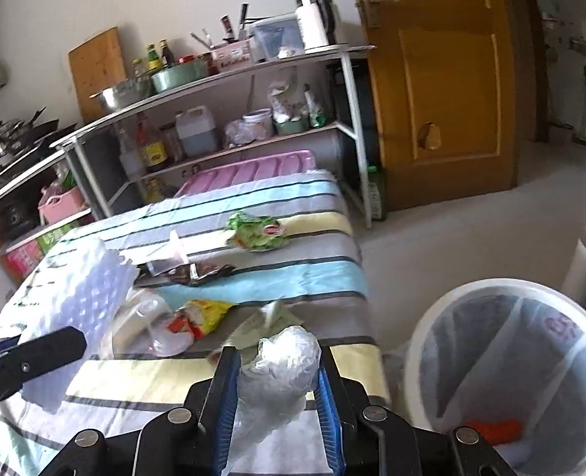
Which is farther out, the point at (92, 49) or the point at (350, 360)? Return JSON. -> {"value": "point at (92, 49)"}
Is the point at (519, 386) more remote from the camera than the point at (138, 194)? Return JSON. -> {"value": false}
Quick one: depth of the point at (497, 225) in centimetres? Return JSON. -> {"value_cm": 113.3}
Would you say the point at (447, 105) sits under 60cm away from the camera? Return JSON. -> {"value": false}
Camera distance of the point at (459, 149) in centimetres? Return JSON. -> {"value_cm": 121.9}
